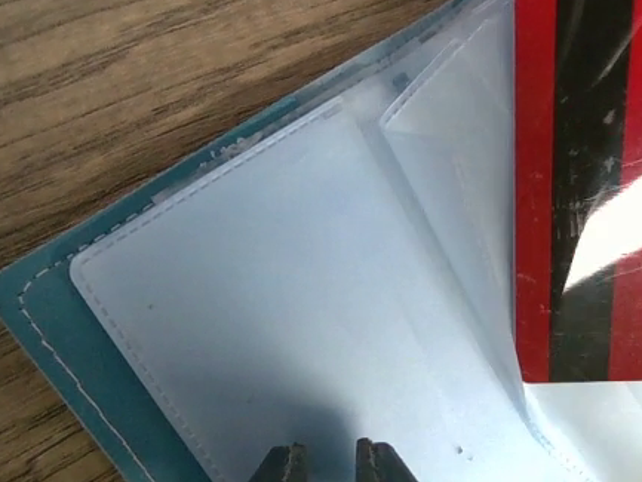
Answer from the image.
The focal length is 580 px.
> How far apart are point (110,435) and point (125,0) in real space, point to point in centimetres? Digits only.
7.5
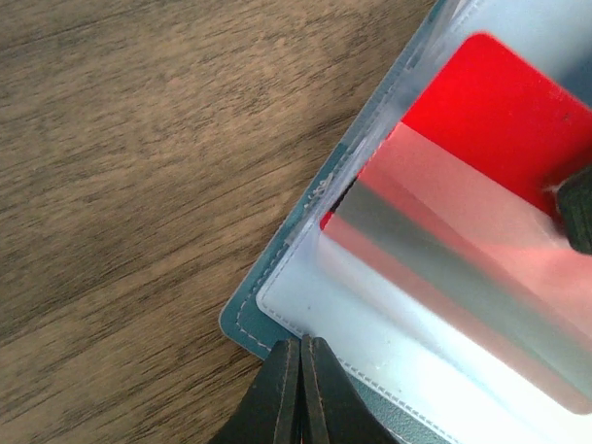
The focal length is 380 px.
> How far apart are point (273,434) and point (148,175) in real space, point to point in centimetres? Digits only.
7.1
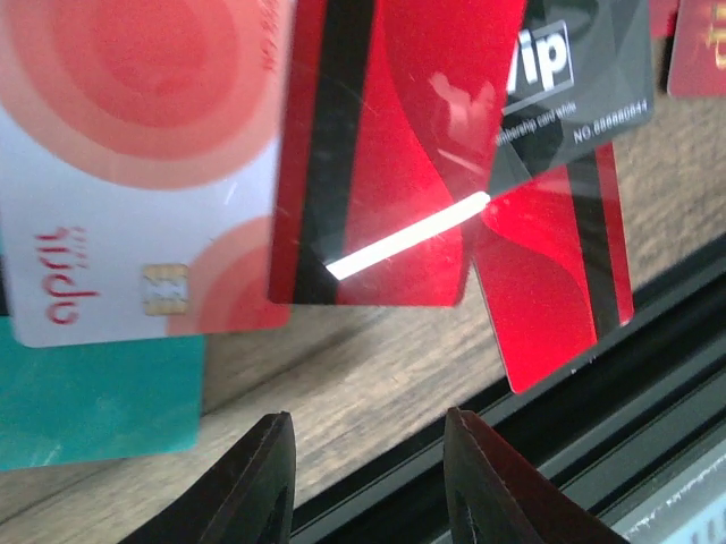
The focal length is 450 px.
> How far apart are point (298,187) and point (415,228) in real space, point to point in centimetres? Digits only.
3.1
